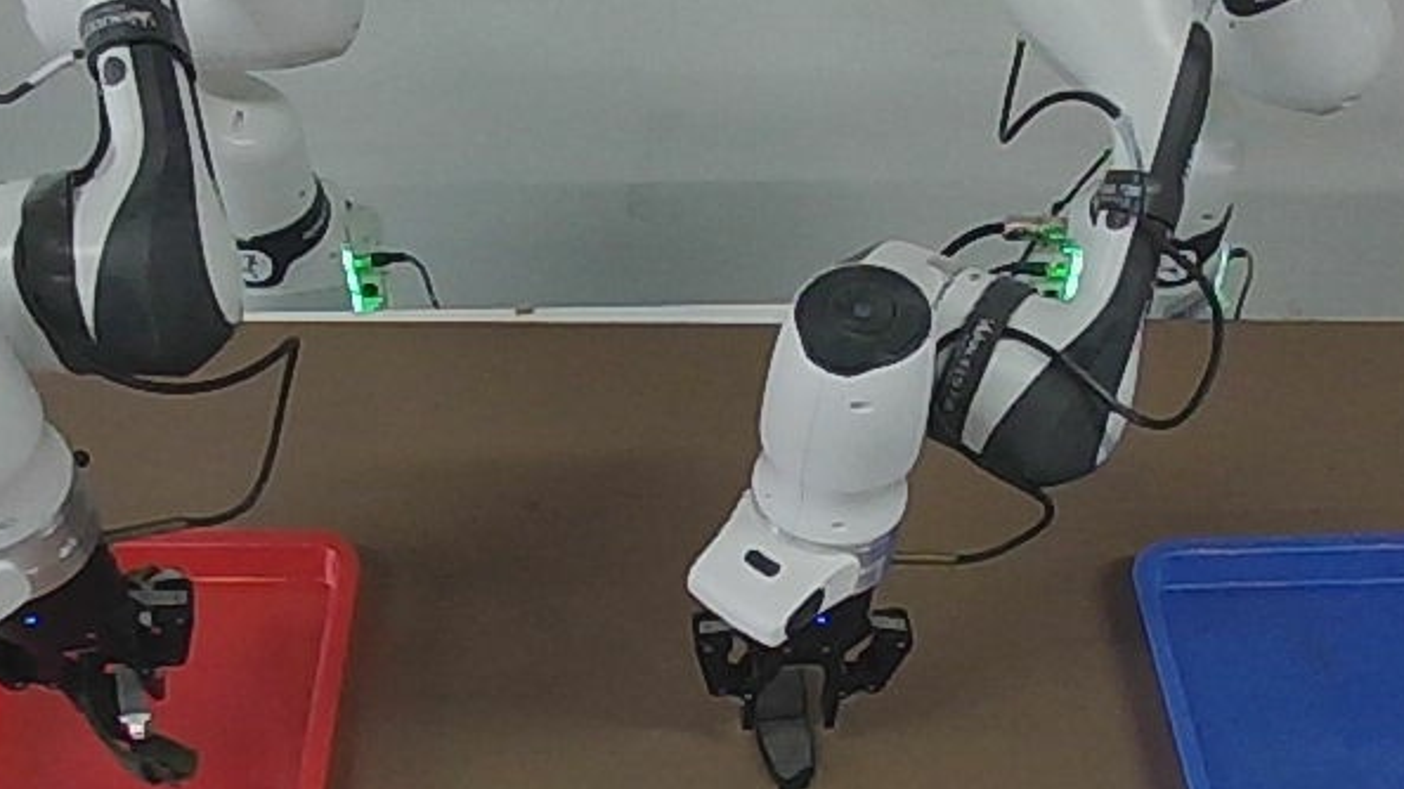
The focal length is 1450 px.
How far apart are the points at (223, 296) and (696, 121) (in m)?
1.23
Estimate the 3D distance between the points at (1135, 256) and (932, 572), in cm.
36.8
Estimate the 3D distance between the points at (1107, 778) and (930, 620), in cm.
17.1
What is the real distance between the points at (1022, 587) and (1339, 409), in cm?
33.7
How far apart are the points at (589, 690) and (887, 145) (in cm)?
110.6
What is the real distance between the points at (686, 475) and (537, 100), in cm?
85.0
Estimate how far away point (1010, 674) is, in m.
1.04
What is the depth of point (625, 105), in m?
1.81
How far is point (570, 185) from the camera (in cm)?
190.4
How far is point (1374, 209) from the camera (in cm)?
199.5
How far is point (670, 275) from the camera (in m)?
2.03
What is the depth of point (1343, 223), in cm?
200.9
